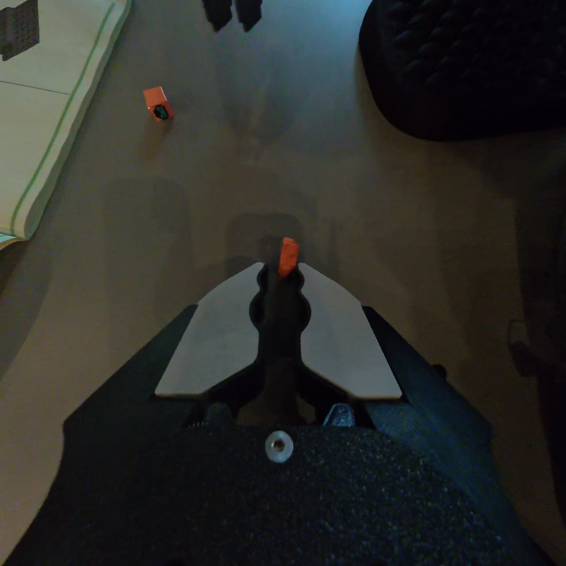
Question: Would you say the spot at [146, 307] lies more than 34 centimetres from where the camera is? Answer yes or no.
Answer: no

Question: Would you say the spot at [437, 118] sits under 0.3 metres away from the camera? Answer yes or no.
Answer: yes

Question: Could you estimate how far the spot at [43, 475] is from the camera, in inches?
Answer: Somewhere near 4.9 inches.

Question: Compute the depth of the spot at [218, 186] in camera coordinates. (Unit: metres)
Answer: Its depth is about 0.156 metres.

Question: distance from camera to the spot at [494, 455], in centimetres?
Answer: 13.3 centimetres or so.

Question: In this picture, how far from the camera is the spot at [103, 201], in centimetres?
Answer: 15.1 centimetres from the camera.

